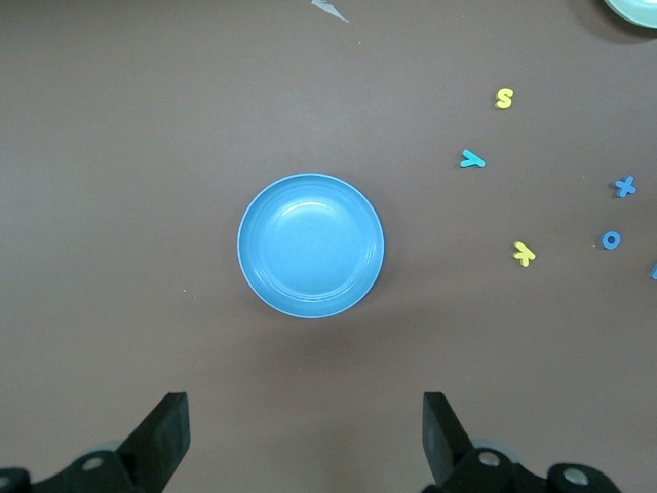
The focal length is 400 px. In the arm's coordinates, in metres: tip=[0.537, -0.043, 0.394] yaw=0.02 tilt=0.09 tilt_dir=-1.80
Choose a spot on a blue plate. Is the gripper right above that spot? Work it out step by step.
Blue plate: pixel (311, 233)
Going straight down, the gripper lands at: (330, 245)
Error right in the picture ≈ -0.026 m
Error up in the picture ≈ 0.018 m
Picture right, in the arm's axes = (cos(yaw), sin(yaw)) = (cos(0.02), sin(0.02)) = (1.000, 0.020)
Picture up, in the arm's axes = (-sin(yaw), cos(yaw)) = (-0.020, 1.000)
Move = error right × picture right + error up × picture up = -0.026 × (1.000, 0.020) + 0.018 × (-0.020, 1.000) = (-0.026, 0.017) m
New position = tip + move = (0.537, -0.043) + (-0.026, 0.017) = (0.511, -0.026) m
Length of the move = √((-0.026)² + 0.017²) = 0.031 m
Lined up (within 0.02 m)? 0.031 ≥ 0.02, so no
